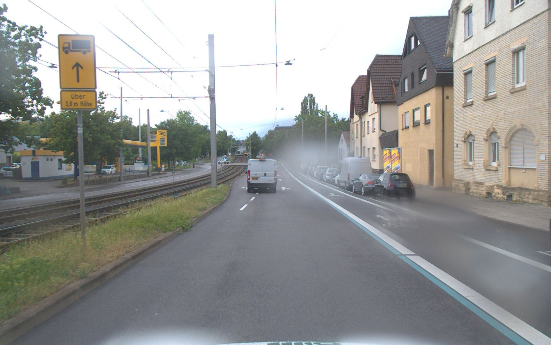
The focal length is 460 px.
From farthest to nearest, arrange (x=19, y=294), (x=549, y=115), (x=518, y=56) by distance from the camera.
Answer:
(x=518, y=56) → (x=549, y=115) → (x=19, y=294)

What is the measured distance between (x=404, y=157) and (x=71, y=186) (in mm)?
33034

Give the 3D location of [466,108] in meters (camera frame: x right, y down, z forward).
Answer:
(10.45, -3.26, 26.01)

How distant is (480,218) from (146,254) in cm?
1189

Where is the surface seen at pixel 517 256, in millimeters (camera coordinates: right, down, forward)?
(4413, 1540, 8592)

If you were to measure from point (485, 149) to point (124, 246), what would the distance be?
20.2 m

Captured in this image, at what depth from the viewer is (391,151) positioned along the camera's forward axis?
148 feet

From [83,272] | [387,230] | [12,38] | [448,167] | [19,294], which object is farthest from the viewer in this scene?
[448,167]

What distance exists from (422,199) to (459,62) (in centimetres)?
847

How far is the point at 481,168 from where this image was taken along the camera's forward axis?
2412cm

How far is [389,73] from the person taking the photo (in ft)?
169

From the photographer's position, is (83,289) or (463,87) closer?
(83,289)

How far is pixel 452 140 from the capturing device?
31.2 meters

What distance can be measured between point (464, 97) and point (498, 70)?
4313 millimetres

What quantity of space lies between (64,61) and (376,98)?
147 ft

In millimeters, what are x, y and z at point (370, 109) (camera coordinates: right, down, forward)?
(10616, -6689, 54545)

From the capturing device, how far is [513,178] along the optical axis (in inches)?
833

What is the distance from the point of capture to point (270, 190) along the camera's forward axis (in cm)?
3185

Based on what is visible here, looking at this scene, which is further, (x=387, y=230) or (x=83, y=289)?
(x=387, y=230)

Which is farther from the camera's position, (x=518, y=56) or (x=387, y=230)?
(x=518, y=56)

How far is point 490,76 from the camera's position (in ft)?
76.1

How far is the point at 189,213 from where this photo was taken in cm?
1455

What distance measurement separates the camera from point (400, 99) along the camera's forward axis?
1638 inches
